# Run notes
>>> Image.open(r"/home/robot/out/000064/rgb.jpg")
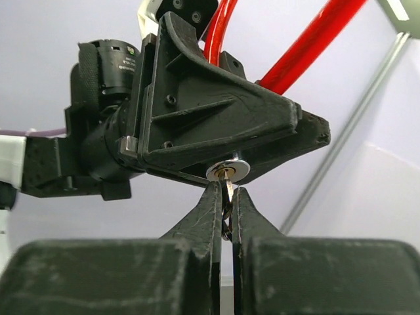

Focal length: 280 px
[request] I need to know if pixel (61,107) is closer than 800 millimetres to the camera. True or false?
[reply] True.
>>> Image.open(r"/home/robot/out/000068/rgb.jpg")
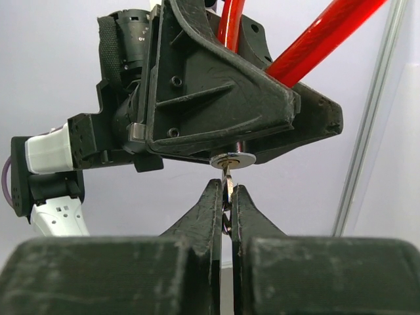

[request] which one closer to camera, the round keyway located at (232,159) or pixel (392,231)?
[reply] The round keyway located at (232,159).
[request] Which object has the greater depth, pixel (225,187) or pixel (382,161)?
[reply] Pixel (382,161).
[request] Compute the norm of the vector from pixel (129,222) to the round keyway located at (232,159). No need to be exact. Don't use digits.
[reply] Six hundred one millimetres.
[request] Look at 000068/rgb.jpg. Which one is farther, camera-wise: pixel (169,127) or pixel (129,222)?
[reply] Pixel (129,222).
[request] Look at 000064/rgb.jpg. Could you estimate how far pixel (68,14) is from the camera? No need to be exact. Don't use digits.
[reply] Four hundred seventy-five millimetres.
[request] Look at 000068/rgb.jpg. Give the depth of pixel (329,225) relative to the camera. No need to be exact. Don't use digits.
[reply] Nine hundred fifty-six millimetres.
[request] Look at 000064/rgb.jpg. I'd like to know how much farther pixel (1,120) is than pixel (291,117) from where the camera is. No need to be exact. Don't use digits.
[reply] Three hundred eighty-eight millimetres.
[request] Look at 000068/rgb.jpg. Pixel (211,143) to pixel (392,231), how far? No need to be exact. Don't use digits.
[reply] Eight hundred eighty-seven millimetres.
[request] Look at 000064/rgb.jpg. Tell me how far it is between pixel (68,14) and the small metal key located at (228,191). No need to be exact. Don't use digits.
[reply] Four hundred eighty-six millimetres.
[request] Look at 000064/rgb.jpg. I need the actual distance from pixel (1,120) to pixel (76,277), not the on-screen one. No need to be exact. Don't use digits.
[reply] Five hundred eighty-one millimetres.
